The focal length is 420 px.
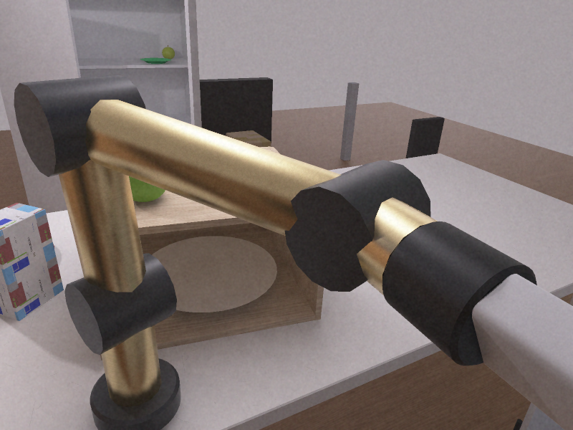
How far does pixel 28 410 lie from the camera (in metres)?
0.541

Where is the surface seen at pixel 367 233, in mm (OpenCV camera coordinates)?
(54, 12, 284)

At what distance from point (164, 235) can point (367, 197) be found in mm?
683

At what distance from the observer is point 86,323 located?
17.59 inches

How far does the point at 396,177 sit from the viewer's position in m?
0.332

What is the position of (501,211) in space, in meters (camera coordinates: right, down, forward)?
(0.590, -0.011, 1.160)

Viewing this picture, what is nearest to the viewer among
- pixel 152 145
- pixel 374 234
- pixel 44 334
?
pixel 374 234

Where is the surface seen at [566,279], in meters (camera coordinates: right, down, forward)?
(0.574, 0.133, 0.866)

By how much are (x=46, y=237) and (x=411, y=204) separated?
62.9cm

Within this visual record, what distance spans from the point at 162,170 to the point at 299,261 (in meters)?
0.137

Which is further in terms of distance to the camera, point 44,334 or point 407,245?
point 44,334

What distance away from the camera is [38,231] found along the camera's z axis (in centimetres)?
68.9

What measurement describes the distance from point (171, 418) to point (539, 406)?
0.447 meters

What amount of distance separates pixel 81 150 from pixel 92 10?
2.206 m

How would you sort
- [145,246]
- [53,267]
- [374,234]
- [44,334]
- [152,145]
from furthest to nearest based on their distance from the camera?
[145,246]
[53,267]
[44,334]
[152,145]
[374,234]

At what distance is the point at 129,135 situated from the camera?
1.176ft

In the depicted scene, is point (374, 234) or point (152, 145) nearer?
point (374, 234)

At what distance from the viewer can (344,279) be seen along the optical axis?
311mm

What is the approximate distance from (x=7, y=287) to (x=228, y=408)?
399 mm

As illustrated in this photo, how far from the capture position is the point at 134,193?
59.0 centimetres

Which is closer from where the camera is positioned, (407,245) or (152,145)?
(407,245)

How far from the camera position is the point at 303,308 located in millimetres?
731

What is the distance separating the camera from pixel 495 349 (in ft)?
0.722
